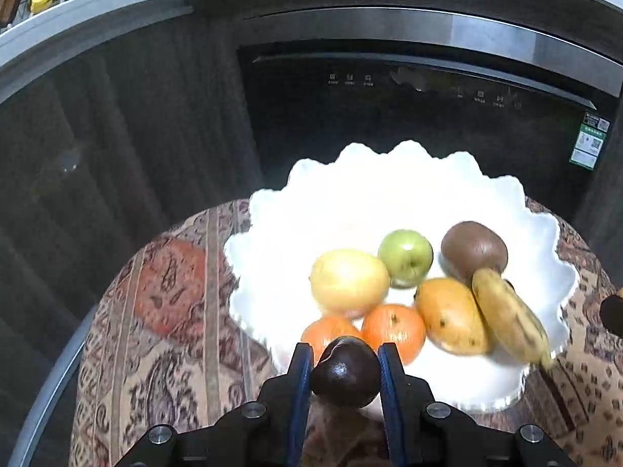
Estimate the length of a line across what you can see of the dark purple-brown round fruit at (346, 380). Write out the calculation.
Real span: about 2.6 cm
Edge pixels: (333, 404), (367, 344)
Span in pixels = sqrt((367 - 333)^2 + (404 - 344)^2) = 69 px
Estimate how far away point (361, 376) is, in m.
0.107
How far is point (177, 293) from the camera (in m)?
0.293
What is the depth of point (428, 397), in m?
0.085
